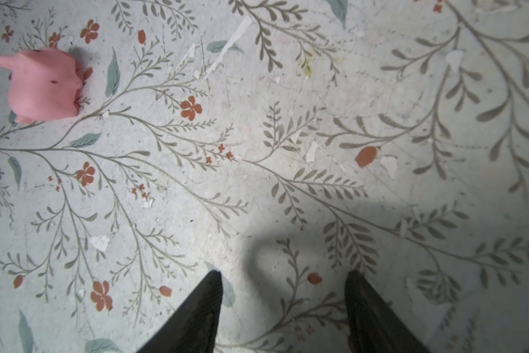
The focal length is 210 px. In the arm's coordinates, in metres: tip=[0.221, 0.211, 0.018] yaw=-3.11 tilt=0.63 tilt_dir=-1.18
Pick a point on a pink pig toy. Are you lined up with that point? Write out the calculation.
Pink pig toy: at (46, 84)
Spot straight below the gripper: (286, 273)
Offset right in the picture ≈ -0.145 m
Offset up in the picture ≈ 0.101 m
Picture right, in the arm's axes = (cos(yaw), sin(yaw)) = (cos(-3.11), sin(-3.11)) = (-1.000, -0.032)
Picture up, in the arm's axes = (-sin(yaw), cos(yaw)) = (0.032, -1.000)
Move = offset right × picture right + offset up × picture up = -0.145 × (-1.000, -0.032) + 0.101 × (0.032, -1.000) = (0.148, -0.096) m
Target = tip + move = (0.221, 0.211) + (0.148, -0.096) = (0.369, 0.115) m
Length of the move = √(0.148² + (-0.096)²) = 0.176 m
Lined up (within 0.02 m)? 0.176 ≥ 0.02, so no
